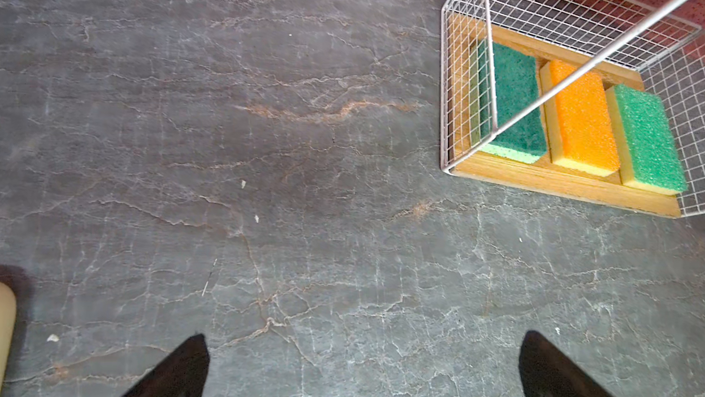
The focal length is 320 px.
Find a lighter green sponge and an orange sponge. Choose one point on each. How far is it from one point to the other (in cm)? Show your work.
Lighter green sponge: at (647, 150), depth ≈ 35.5 cm
Orange sponge: at (581, 136), depth ≈ 33.2 cm
Offset across the image ≈ 9.0 cm
Depth offset = 35.5 - 33.2 = 2.3 cm
Total distance = √(offset across the image² + depth offset²) = √(9.0² + 2.3²) = 9.3 cm
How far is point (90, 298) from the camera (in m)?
0.210
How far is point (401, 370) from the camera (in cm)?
24.6
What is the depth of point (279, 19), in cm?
31.9
